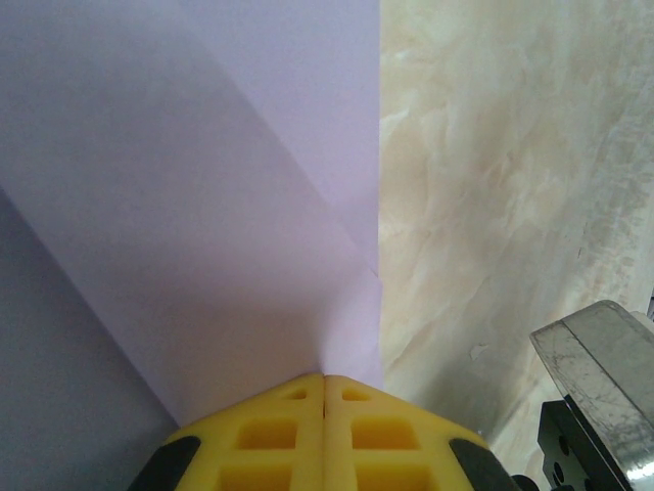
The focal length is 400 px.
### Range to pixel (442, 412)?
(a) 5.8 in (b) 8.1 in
a

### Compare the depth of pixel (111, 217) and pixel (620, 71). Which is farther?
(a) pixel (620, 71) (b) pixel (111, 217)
a

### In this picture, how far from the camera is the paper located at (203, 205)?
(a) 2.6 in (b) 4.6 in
a

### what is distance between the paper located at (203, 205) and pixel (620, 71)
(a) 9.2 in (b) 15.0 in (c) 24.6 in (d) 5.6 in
a

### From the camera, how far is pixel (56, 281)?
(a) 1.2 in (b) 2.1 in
b

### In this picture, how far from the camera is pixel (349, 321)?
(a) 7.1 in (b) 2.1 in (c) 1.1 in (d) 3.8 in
d

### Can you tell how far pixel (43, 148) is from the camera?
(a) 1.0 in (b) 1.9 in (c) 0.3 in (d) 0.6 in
b

